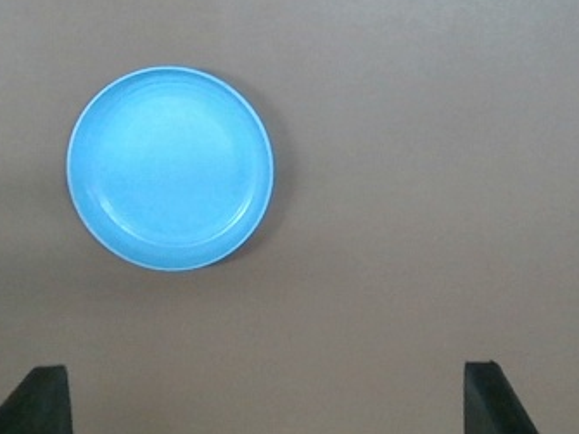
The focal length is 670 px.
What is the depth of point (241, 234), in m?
0.642
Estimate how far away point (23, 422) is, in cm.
12.5
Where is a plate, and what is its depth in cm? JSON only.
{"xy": [171, 154], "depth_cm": 64.9}
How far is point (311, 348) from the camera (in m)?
0.676
